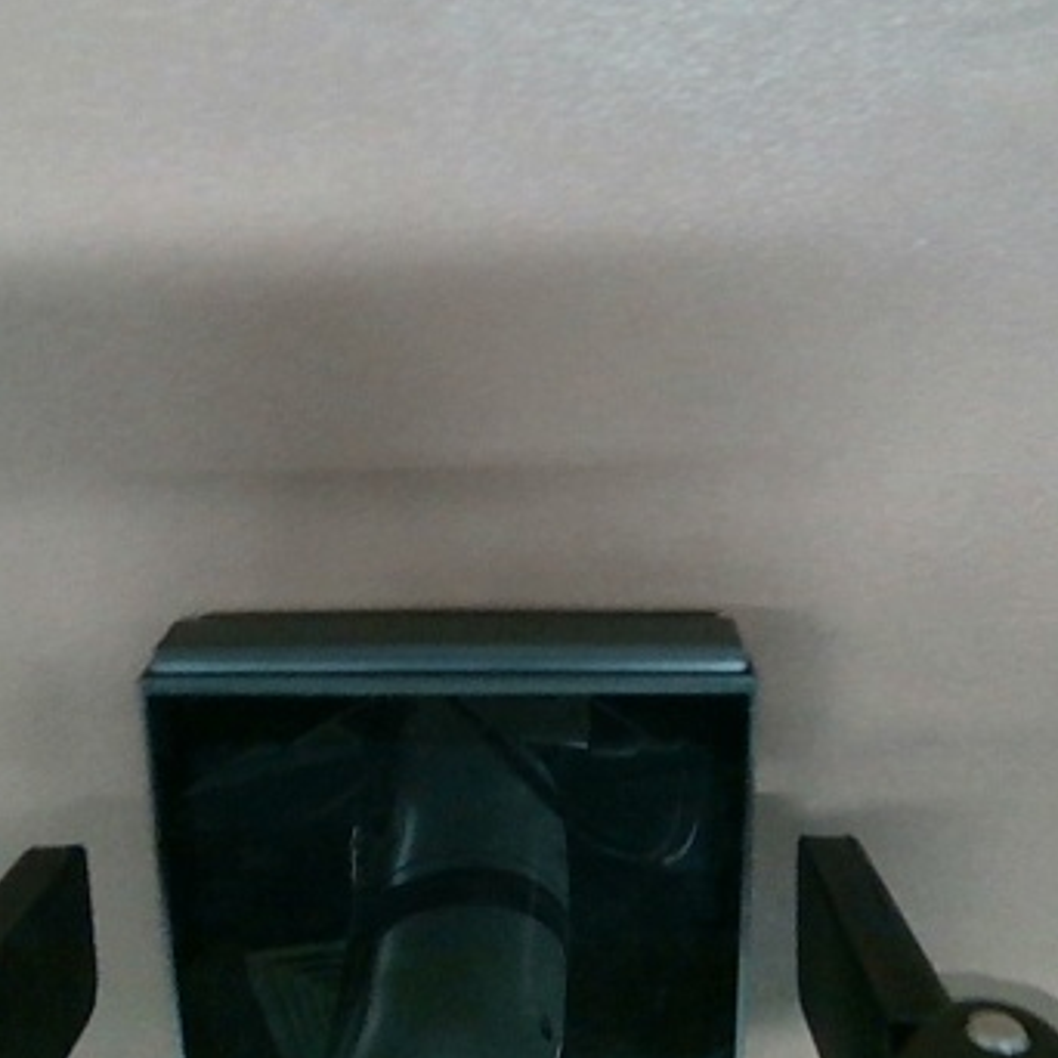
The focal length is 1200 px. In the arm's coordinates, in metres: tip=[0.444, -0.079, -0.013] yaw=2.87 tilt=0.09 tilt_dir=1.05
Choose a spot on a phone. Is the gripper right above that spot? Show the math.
Phone: pixel (450, 855)
Spot straight below the gripper: (445, 864)
Gap right in the picture ≈ 0.003 m
Gap up in the picture ≈ 0.013 m
Picture right, in the arm's axes = (cos(yaw), sin(yaw)) = (cos(2.87), sin(2.87)) = (-0.963, 0.268)
Picture up, in the arm's axes = (-sin(yaw), cos(yaw)) = (-0.268, -0.963)
Move = gap right · picture right + gap up · picture up = 0.003 · (-0.963, 0.268) + 0.013 · (-0.268, -0.963) = (-0.006, -0.012) m
Target = tip + move = (0.444, -0.079) + (-0.006, -0.012) = (0.438, -0.091) m
Length of the move = √((-0.006)² + (-0.012)²) = 0.013 m
Lined up (within 0.02 m)? 0.013 < 0.02, so yes
